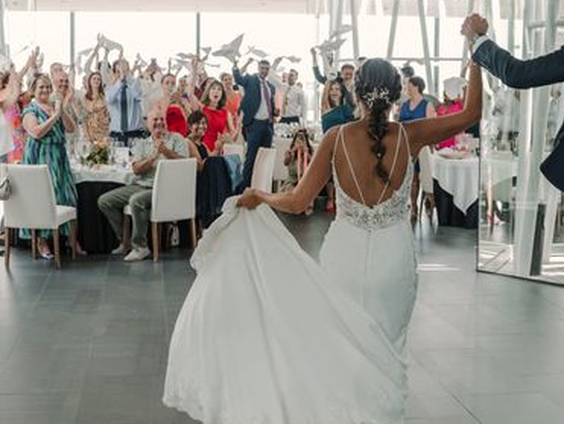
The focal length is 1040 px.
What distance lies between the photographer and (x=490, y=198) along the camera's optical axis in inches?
350

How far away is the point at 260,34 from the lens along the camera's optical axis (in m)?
32.1

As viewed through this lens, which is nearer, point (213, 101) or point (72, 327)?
point (72, 327)

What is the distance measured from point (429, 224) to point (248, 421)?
9029mm

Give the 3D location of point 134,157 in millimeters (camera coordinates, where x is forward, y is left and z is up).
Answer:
(9933, 1400, 521)

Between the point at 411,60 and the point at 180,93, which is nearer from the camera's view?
the point at 180,93

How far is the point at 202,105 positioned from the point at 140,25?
69.0 feet

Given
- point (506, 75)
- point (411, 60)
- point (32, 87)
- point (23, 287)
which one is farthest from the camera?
point (411, 60)

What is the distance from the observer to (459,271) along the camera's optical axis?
9015mm

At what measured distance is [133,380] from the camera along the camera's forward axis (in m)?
5.53

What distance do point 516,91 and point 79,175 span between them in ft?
13.8

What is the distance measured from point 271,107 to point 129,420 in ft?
28.9

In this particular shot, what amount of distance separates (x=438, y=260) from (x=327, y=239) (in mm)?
5730

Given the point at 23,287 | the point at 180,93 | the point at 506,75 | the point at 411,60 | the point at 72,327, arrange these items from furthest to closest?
the point at 411,60 > the point at 180,93 > the point at 23,287 > the point at 72,327 > the point at 506,75

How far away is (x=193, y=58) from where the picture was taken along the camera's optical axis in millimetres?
14332

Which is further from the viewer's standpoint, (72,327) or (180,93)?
(180,93)

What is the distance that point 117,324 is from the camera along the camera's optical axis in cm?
691

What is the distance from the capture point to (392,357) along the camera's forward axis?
3736mm

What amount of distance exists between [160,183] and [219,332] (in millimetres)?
5878

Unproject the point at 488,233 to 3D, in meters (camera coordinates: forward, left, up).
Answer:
(8.94, -1.78, -0.18)

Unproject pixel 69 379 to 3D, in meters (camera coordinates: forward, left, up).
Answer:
(5.56, 1.12, -0.88)

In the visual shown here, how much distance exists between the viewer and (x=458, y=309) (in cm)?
737

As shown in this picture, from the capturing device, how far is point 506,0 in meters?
8.52
